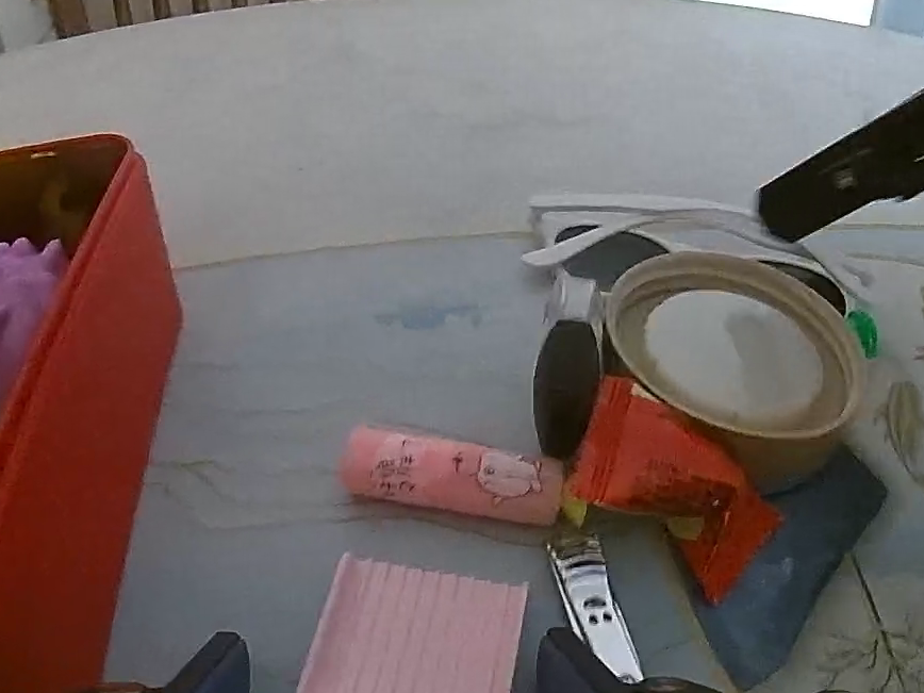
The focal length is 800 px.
**After turning the image 90 degrees clockwise, is the pink tube below or above the nail clipper?**
Above.

**Which direction, left or right, would you tug the red box at (62, 432) to get it farther from the middle of the image?**
Left.

**Approaching the pink tube to sweep it apart from the red snack packet at (669, 485): come at it from the left or right, in camera terms?**
Right.

**If this photo were rotated 180 degrees, would the red snack packet at (669, 485) end up right of centre?**
No.

**Poking the red box at (62, 432) so it moves away from the image's vertical centre line: right or left side?**
Right.

